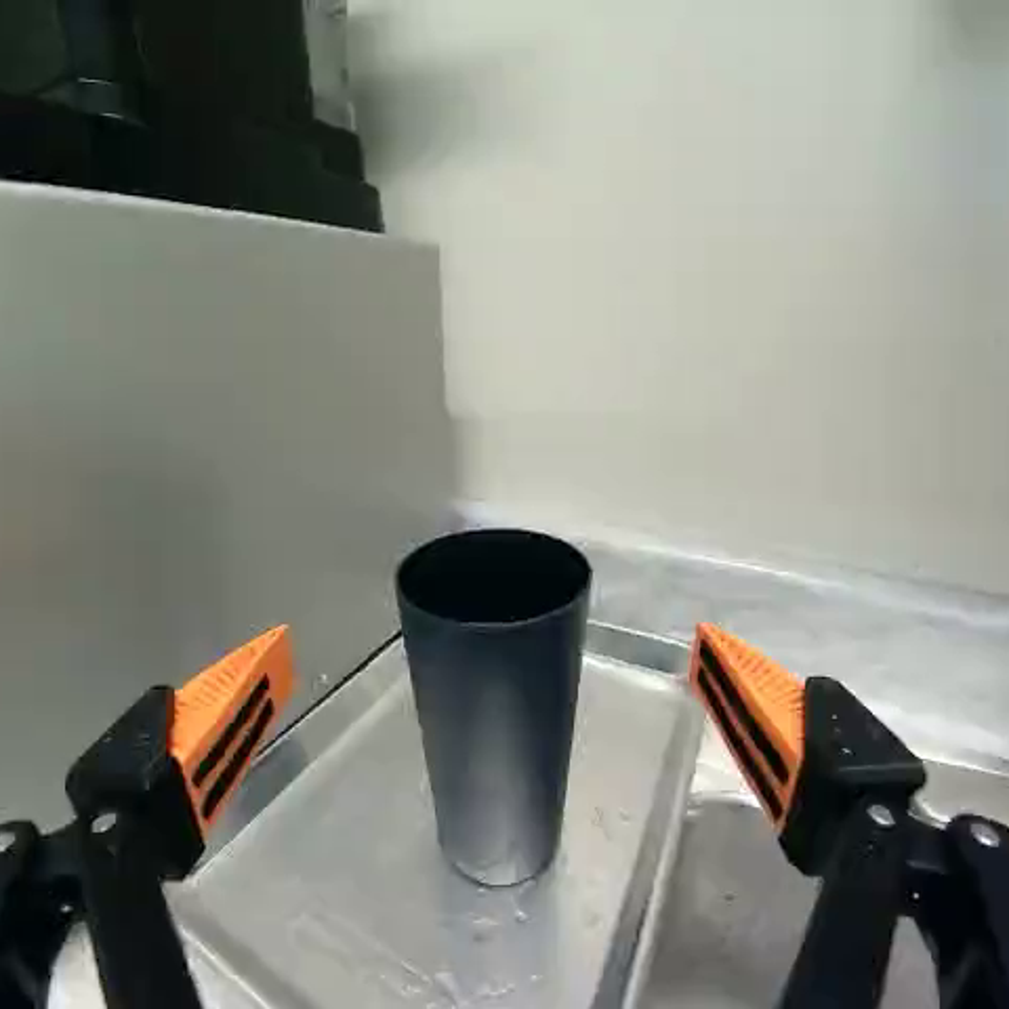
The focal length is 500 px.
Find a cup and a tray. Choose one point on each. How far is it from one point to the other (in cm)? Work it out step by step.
Cup: pixel (499, 734), depth ≈ 20.4 cm
Tray: pixel (324, 862), depth ≈ 27.4 cm
Gap across the image ≈ 13.8 cm
Depth gap = 27.4 - 20.4 = 7.0 cm
Distance = √(gap across the image² + depth gap²) = √(13.8² + 7.0²) = 15.5 cm
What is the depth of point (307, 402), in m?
0.29
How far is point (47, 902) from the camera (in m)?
0.10
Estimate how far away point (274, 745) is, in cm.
31.5
